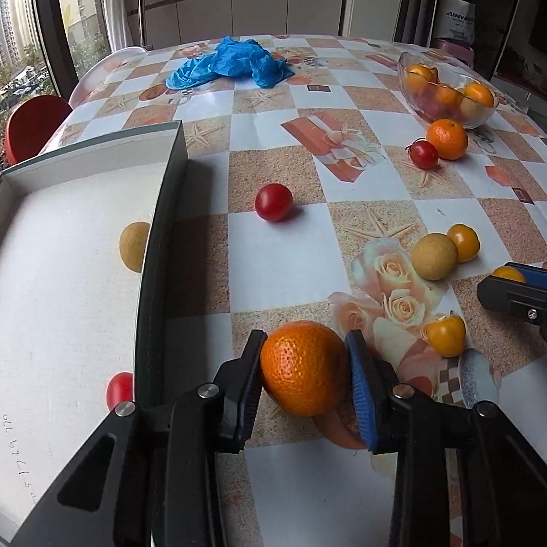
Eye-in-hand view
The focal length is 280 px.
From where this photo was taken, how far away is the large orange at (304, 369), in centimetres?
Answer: 8.8cm
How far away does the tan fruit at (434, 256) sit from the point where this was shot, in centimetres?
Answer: 13.7cm
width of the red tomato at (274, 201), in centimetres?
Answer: 2.3cm
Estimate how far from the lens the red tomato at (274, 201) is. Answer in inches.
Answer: 6.1in
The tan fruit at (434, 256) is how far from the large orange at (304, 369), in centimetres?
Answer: 9.2cm
